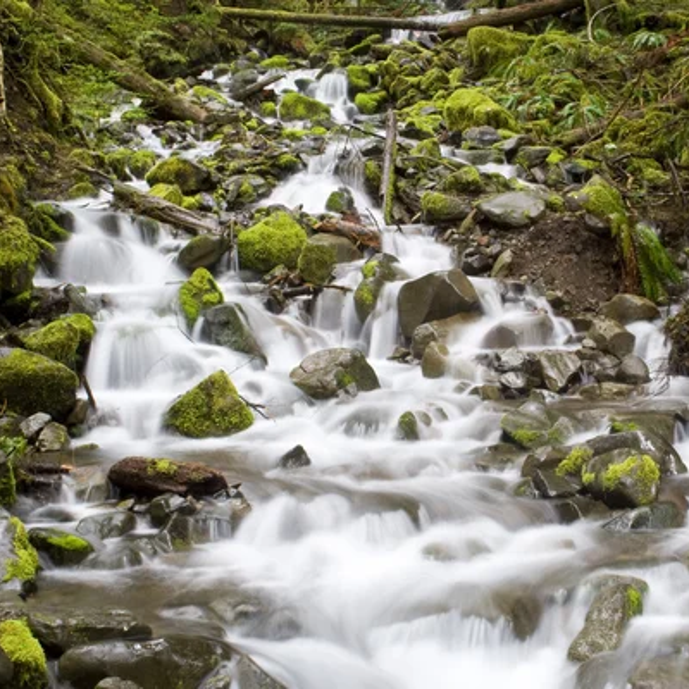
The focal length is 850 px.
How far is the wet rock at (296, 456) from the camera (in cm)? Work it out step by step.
Edges: (279, 461), (311, 461)
True span ≈ 25.5 cm
Apparent span = 311 − 279 = 32 px
Depth = focal length × true span / apparent span = 850 × 25.5 / 32 = 677.3 cm
